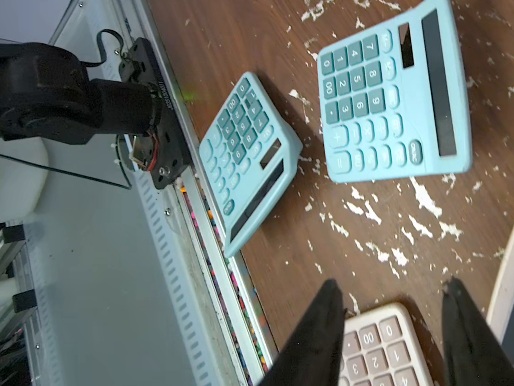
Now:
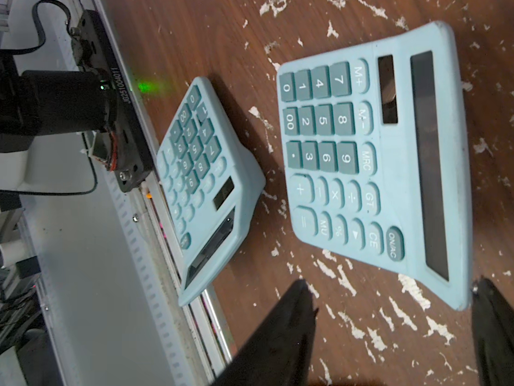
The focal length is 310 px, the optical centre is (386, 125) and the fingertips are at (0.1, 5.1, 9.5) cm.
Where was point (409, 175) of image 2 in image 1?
[424, 98]
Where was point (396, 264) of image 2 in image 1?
[417, 167]
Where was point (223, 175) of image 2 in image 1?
[270, 139]
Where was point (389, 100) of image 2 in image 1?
[407, 52]
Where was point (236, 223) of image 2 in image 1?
[285, 169]
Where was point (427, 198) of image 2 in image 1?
[437, 111]
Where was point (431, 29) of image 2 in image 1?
out of view
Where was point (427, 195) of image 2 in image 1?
[438, 108]
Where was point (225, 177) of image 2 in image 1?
[272, 140]
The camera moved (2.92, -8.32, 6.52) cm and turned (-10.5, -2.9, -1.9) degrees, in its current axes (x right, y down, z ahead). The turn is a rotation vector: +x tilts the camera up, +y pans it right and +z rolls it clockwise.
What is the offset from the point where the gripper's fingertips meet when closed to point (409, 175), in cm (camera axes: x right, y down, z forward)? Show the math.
In image 1: (424, 98)
Lens distortion: small
Corrected for the turn = (424, 98) rotated by (10.5, 2.9, 1.9) degrees = (444, 40)
Parallax in y = 40 - 175 = -135 px
Pixels from centre = 40 - 125 = -85 px
Depth = (focal length * move down - pixels from centre * move ahead) / parallax = (310 * (-8.32) - (-85) * 6.52) / (-135) = (-2579.2 - (-554.2)) / (-135) = -2025 / (-135) = 15.0 cm
Right of the camera: about 1.1 cm
Down from the camera: about 2.2 cm
From the fingertips = (right, down, depth) - fingertips = (1.1, 2.2, 15.0) - (0.1, 5.1, 9.5) = (1.0, -2.9, 5.5) cm
Between the fingers? no
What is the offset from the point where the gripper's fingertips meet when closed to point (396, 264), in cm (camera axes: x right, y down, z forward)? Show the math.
In image 1: (417, 167)
Lens distortion: small
Corrected for the turn = (417, 167) rotated by (10.5, 2.9, 1.9) degrees = (432, 111)
Parallax in y = 111 - 264 = -153 px
Pixels from centre = 111 - 125 = -14 px
Depth = (focal length * move down - pixels from centre * move ahead) / parallax = (310 * (-8.32) - (-14) * 6.52) / (-153) = (-2579.2 - (-91.28)) / (-153) = -2487.92 / (-153) = 16.3 cm
Right of the camera: about 0.5 cm
Down from the camera: about 6.8 cm
From the fingertips = (right, down, depth) - fingertips = (0.5, 6.8, 16.3) - (0.1, 5.1, 9.5) = (0.4, 1.7, 6.8) cm
Between the fingers? no
